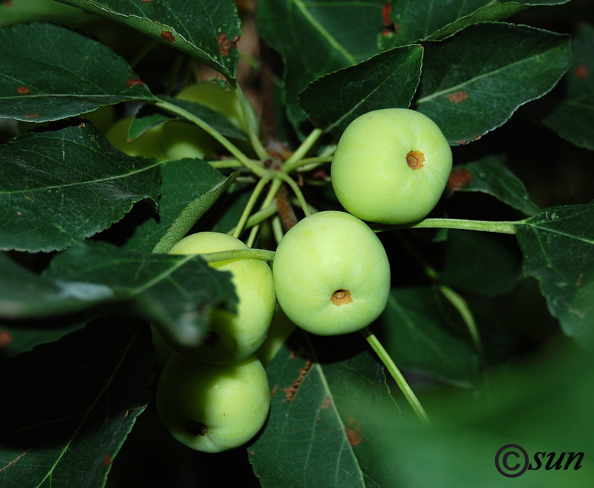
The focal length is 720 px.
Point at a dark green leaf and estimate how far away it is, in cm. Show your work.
Pixel: (153, 285)
Edges: (58, 255), (233, 310)
Apparent size = sqrt((233 - 58)^2 + (310 - 255)^2) = 183 px
True size ≈ 4.0 cm
Distance from the camera = focal length * true size / apparent size = 720 * 4.0 / 183 = 15.7 cm
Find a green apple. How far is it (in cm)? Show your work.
Pixel: (250, 304)
Edges: (226, 234), (237, 360)
Apparent size = sqrt((237 - 226)^2 + (360 - 234)^2) = 126 px
True size ≈ 3.1 cm
Distance from the camera = focal length * true size / apparent size = 720 * 3.1 / 126 = 17.7 cm
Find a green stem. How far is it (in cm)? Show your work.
Pixel: (456, 224)
Edges: (373, 225), (521, 221)
Apparent size = sqrt((521 - 373)^2 + (225 - 221)^2) = 148 px
True size ≈ 3.9 cm
Distance from the camera = focal length * true size / apparent size = 720 * 3.9 / 148 = 19.0 cm
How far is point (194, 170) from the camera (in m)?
0.213
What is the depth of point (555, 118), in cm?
26.5
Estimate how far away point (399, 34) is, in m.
0.230
